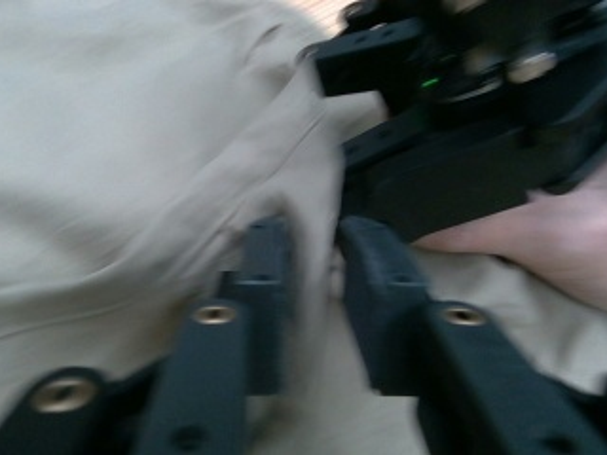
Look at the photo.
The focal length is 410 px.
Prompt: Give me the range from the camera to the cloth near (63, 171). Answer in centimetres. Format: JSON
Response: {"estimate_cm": 16.1}

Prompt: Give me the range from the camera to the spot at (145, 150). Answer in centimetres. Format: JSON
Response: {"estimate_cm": 17.3}

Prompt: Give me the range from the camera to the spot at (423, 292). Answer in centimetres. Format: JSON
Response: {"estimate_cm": 7.6}

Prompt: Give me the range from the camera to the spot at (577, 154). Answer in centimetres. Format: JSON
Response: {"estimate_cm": 10.5}

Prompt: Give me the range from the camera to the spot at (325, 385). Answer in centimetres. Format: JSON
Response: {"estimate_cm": 13.1}

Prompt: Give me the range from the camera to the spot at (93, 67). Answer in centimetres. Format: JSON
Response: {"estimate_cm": 19.8}

